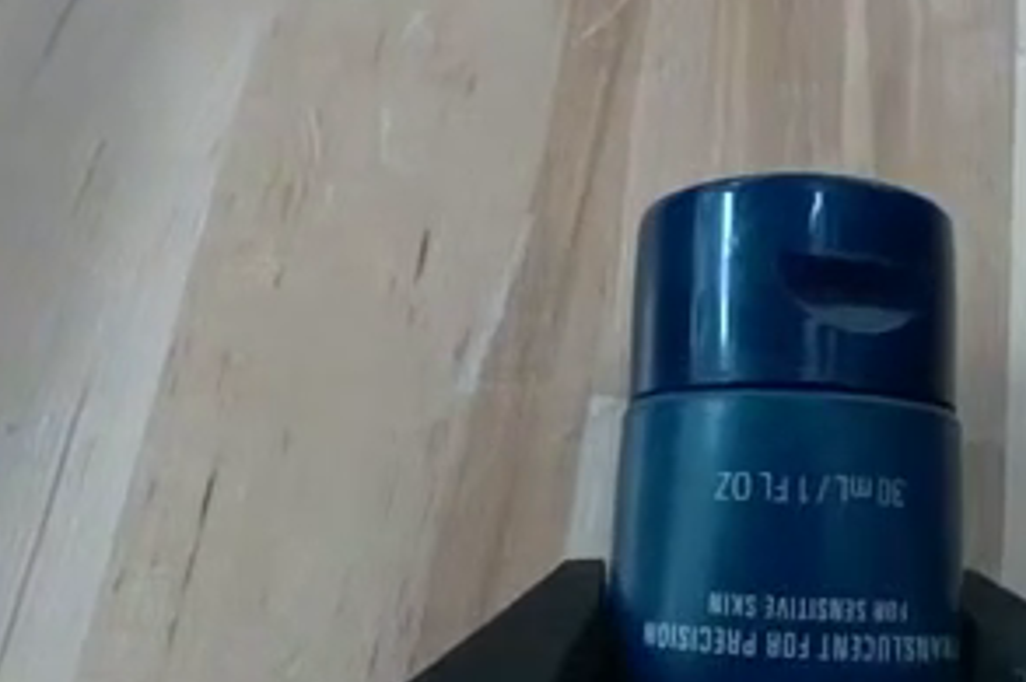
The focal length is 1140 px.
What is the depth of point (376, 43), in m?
0.13
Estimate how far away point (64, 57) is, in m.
0.12
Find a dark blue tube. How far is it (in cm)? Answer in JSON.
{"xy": [786, 606], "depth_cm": 8.6}
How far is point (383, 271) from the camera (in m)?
0.12
